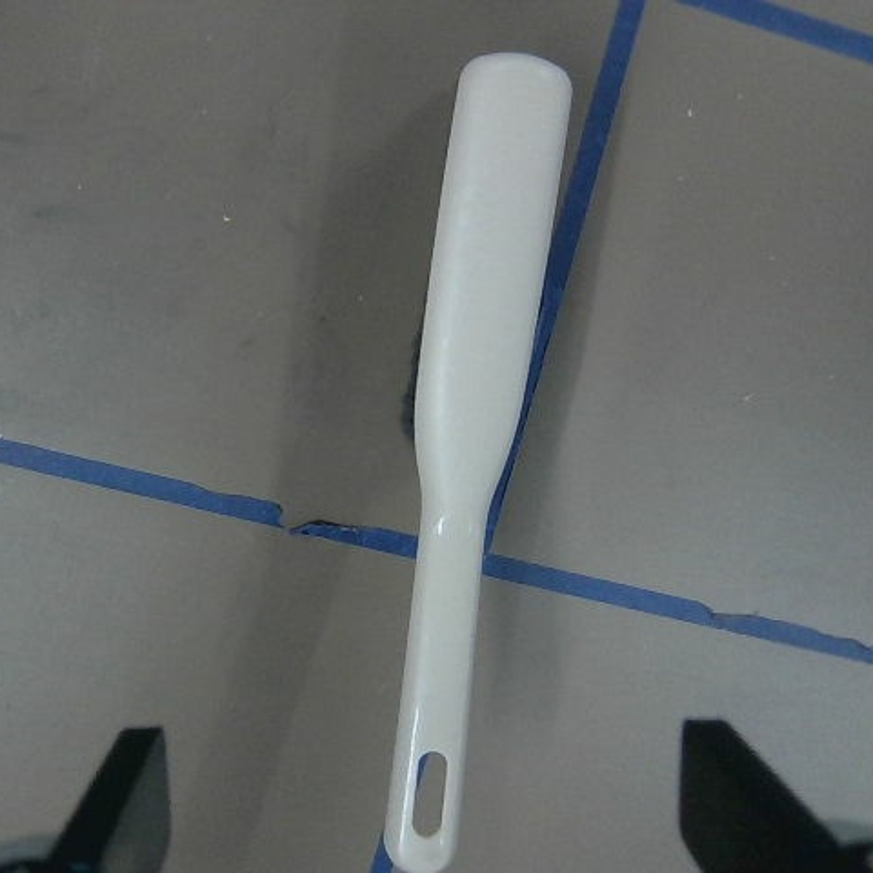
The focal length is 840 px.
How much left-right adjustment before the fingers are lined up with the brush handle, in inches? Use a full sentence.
The left/right gap between the gripper fingers and the brush handle measures 1.5 inches to the right.

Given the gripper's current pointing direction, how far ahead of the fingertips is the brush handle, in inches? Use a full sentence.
Projected onto the approach axis, the distance from the fingertips to the brush handle comes to 5.3 inches.

